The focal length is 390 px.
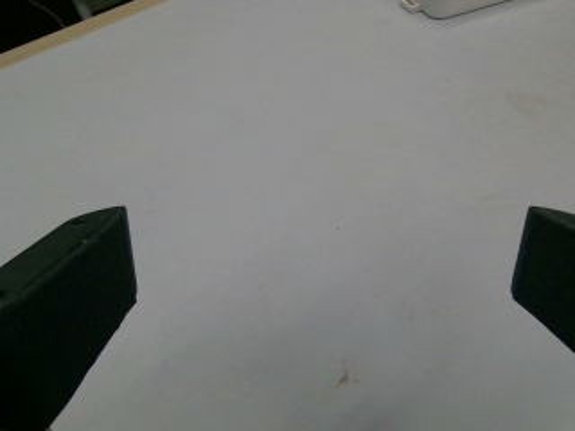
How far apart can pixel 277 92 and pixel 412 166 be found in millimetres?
114

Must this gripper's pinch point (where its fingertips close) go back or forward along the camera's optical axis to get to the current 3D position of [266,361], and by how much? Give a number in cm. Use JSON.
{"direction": "forward", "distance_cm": 4.7}

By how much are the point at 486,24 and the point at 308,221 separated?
0.758 feet

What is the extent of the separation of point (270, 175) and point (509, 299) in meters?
0.134

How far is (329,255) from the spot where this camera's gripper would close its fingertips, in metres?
0.076

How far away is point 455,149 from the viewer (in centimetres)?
21.8

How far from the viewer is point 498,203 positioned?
191 millimetres

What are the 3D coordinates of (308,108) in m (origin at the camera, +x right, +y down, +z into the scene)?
(0.014, -0.071, 0.259)

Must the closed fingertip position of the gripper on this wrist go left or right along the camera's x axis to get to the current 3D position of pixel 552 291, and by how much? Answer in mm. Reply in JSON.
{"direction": "right", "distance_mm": 46}

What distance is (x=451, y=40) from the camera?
0.950ft

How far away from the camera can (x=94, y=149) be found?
26.1cm

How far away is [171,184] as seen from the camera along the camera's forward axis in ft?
0.757

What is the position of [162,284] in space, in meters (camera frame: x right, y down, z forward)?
(-0.060, 0.033, 0.188)

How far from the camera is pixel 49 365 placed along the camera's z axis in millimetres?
66

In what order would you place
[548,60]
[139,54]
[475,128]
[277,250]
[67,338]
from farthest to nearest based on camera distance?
[139,54] → [548,60] → [475,128] → [277,250] → [67,338]

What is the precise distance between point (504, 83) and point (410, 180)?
10.9cm

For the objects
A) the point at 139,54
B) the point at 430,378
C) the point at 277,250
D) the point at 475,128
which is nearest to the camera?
the point at 430,378

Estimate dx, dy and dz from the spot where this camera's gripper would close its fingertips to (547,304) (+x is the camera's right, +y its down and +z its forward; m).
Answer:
(0.046, 0.018, -0.026)

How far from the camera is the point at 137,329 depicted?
17.5 cm

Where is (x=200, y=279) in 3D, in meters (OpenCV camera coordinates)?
(-0.041, 0.030, 0.187)

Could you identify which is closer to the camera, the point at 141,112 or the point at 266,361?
the point at 266,361

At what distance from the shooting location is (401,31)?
306 millimetres

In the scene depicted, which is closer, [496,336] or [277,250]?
[496,336]

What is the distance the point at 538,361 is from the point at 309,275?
96mm

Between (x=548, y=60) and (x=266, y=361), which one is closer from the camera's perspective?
(x=266, y=361)

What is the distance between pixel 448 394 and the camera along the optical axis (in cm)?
14.2

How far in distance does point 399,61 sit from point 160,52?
19.8cm
